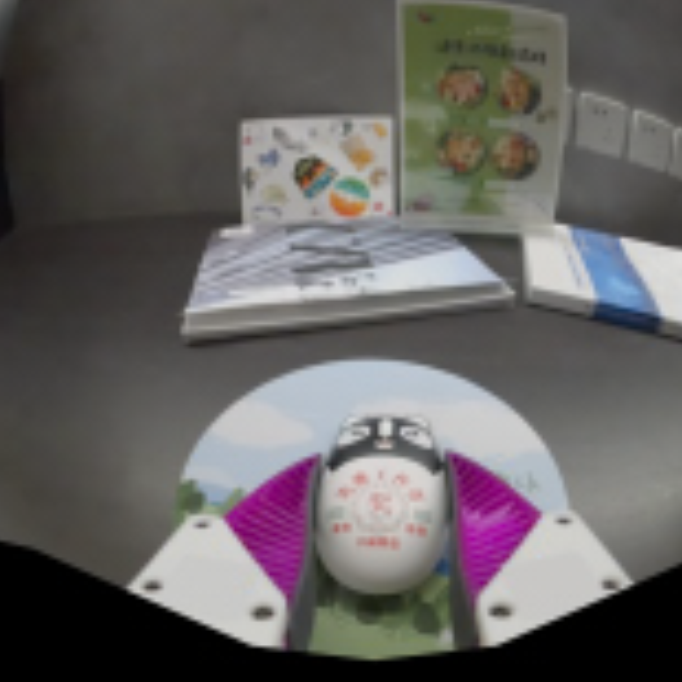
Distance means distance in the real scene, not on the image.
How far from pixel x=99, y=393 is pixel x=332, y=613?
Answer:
About 9.2 in.
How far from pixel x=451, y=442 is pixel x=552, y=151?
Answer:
About 15.6 in.
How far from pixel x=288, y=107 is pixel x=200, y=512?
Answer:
About 20.3 in.
